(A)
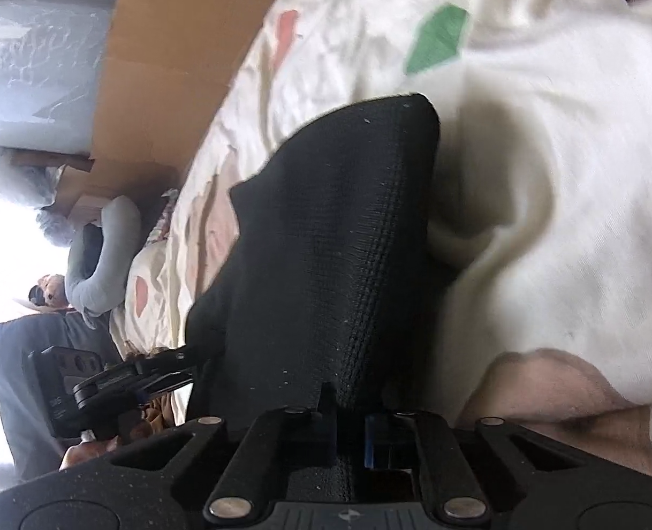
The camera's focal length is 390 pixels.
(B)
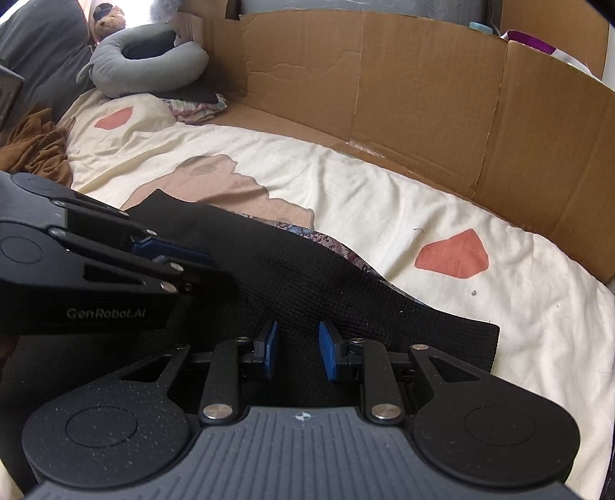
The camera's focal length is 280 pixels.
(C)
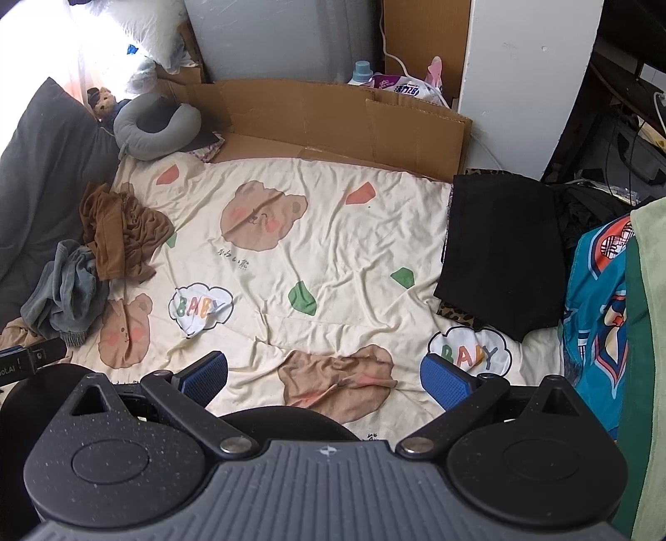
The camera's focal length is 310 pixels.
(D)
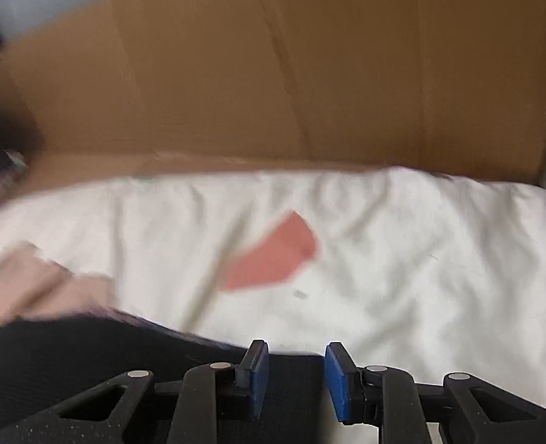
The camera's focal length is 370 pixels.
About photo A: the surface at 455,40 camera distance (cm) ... 15.8
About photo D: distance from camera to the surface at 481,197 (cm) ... 25.4
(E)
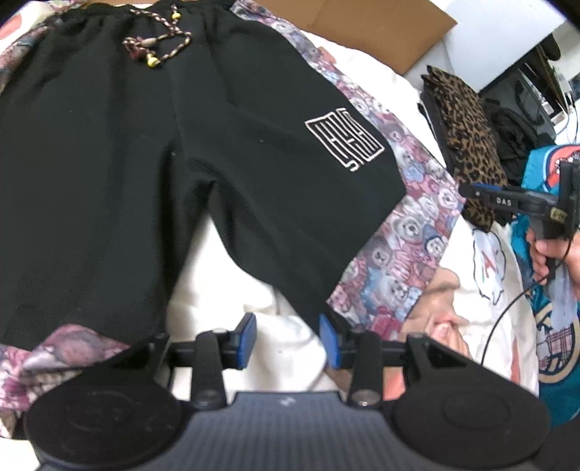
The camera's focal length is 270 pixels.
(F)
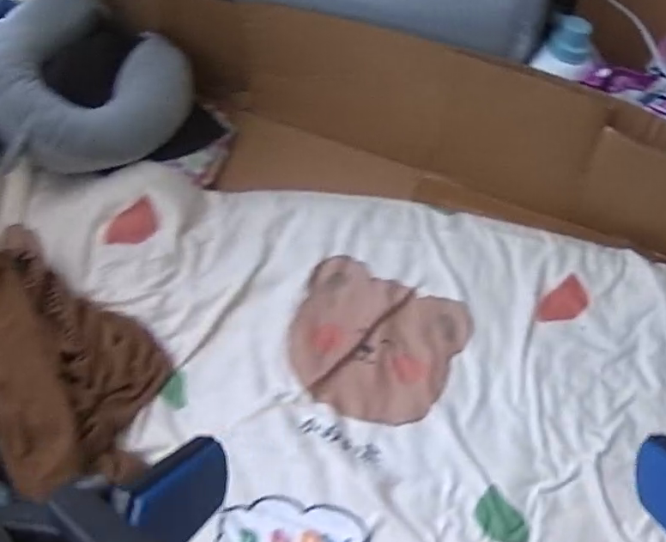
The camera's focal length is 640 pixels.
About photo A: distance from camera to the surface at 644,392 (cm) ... 7.4
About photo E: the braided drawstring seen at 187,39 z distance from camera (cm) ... 20.4
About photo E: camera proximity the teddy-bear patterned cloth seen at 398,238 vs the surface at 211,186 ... surface at 211,186
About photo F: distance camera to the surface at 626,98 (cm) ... 65.1
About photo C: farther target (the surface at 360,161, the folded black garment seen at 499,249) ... surface at 360,161
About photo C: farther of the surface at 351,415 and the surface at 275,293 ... surface at 275,293
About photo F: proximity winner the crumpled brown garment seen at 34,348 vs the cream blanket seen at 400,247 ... crumpled brown garment
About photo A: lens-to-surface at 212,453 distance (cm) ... 7.4
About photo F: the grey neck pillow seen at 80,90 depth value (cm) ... 76.7
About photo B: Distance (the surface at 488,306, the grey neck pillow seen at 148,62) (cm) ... 64.6
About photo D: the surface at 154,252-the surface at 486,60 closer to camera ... surface at 486,60
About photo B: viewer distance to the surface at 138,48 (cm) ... 41.5
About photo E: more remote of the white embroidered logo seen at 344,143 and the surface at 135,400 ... white embroidered logo seen at 344,143
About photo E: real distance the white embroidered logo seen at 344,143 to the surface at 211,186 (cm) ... 15.3
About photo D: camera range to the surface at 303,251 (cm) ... 26.9
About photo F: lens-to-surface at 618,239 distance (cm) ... 79.6
